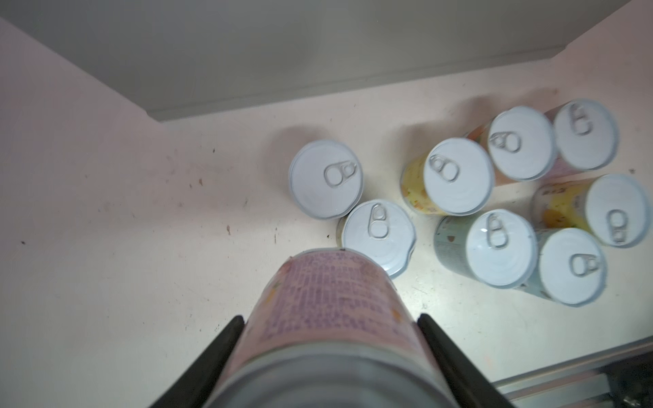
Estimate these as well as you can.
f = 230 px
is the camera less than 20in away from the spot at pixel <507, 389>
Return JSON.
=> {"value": true}
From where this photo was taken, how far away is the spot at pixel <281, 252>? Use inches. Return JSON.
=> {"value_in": 10.9}
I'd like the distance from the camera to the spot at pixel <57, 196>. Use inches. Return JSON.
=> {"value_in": 10.4}
